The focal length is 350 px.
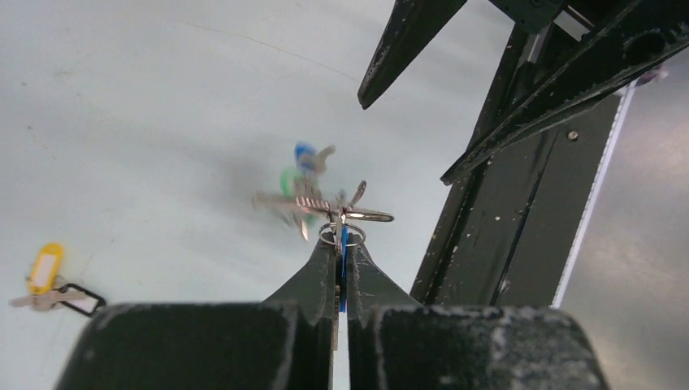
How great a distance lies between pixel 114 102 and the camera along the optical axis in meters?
0.36

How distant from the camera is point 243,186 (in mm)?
364

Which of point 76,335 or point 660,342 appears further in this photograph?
point 660,342

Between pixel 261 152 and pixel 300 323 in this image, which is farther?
pixel 261 152

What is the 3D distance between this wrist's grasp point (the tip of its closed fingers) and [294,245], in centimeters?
22.1

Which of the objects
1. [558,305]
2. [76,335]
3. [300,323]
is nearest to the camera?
[300,323]

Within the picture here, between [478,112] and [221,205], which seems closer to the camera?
[221,205]

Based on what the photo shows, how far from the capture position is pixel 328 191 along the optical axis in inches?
14.57

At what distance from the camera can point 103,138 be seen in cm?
35.9

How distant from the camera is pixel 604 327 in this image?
37.0 centimetres

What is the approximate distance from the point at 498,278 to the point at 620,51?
12.13 inches

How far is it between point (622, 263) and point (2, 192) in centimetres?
65.1

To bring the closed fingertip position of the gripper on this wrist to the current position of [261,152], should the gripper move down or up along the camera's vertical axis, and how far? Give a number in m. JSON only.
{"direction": "up", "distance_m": 0.065}

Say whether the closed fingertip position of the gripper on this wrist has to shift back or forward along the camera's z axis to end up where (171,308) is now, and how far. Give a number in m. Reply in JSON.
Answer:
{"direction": "back", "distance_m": 0.114}

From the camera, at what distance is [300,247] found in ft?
1.19

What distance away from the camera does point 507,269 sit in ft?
1.21

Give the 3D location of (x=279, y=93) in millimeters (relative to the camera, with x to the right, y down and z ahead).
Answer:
(-73, -111, 378)

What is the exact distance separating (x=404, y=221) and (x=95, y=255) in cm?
31.5

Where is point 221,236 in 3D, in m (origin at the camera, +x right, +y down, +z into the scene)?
(-0.128, 0.042, 0.356)

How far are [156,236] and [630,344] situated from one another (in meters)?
0.51

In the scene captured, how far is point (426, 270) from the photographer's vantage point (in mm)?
369

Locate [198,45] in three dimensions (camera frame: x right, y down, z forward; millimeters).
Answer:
(-161, -163, 377)

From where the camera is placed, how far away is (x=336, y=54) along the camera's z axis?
0.39 metres

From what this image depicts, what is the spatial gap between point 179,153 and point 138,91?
0.08 m

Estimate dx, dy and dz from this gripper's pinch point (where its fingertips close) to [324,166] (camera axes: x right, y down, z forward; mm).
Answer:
(-22, -50, 224)

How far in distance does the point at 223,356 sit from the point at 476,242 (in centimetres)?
37.4

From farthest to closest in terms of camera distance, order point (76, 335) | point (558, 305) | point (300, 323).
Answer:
point (558, 305) > point (76, 335) > point (300, 323)
